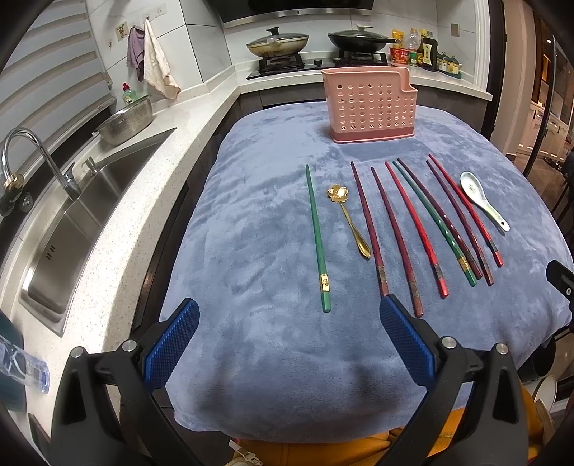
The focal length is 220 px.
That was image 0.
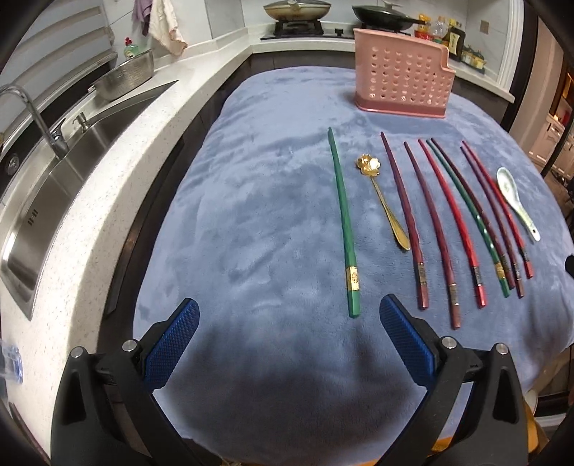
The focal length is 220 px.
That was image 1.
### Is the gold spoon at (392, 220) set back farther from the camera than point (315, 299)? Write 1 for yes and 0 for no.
1

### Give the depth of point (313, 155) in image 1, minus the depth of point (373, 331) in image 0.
2.7 inches.

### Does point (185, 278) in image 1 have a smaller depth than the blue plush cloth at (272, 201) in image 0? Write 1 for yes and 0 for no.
1

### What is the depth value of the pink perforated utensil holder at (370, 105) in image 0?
13.4 inches.

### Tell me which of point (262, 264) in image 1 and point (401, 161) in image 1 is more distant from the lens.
Point (401, 161) in image 1.

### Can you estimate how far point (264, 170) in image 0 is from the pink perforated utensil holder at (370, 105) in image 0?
9.2 inches.

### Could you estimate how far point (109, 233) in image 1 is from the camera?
6.9 inches.

